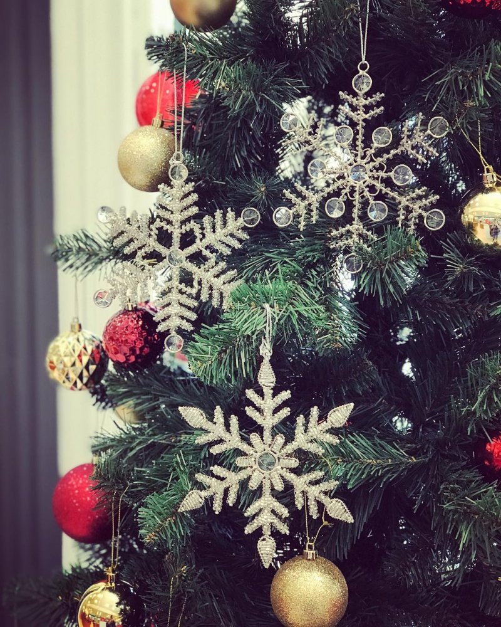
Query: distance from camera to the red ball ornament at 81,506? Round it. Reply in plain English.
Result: It's 0.78 m away.
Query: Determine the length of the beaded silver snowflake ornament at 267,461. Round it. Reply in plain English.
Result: Looks like 0.15 m.
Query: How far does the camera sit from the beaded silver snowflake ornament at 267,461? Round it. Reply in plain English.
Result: It's about 0.63 m away.
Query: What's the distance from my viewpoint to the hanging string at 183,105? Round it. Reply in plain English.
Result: About 0.69 m from the camera.
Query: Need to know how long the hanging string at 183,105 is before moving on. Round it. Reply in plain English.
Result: Somewhere around 0.09 m.
